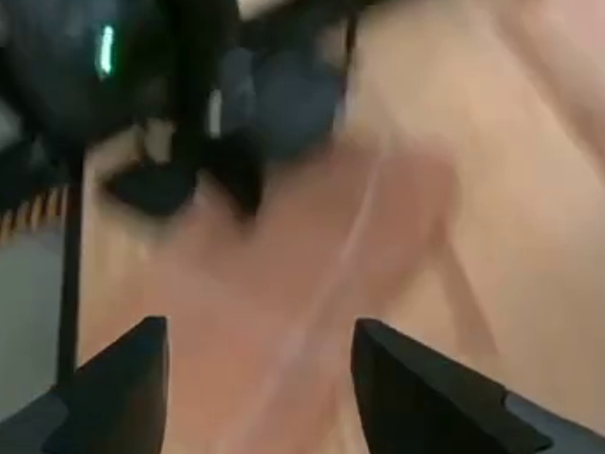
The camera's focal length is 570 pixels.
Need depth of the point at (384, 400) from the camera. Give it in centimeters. 9.1 cm
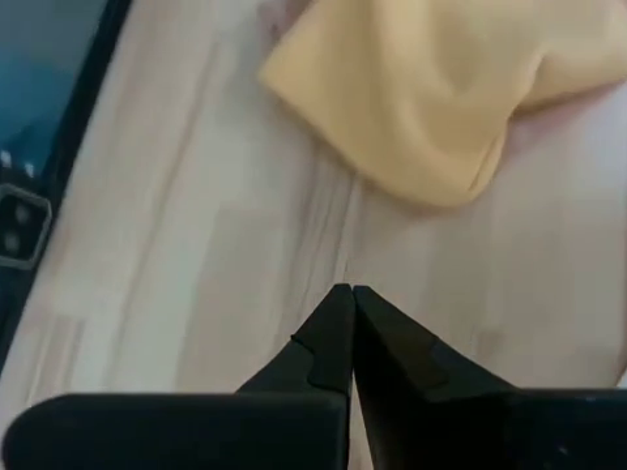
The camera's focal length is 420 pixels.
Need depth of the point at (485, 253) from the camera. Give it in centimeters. 28.1 cm
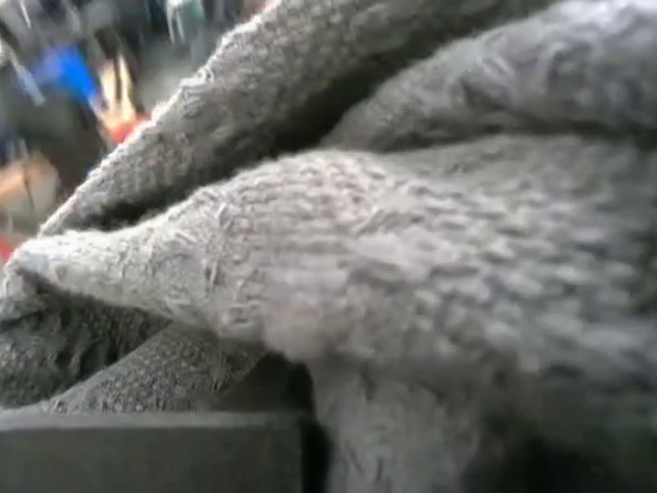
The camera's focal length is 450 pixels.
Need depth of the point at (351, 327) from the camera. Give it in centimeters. 5.2 cm
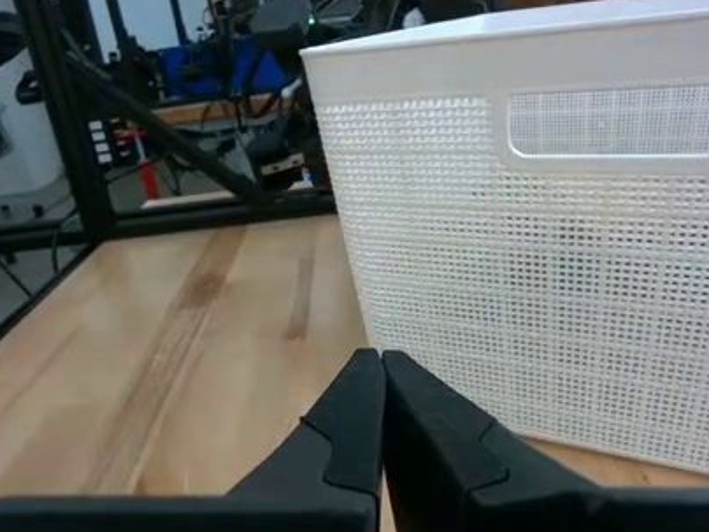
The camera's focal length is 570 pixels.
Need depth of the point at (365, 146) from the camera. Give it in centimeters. 24.7 cm
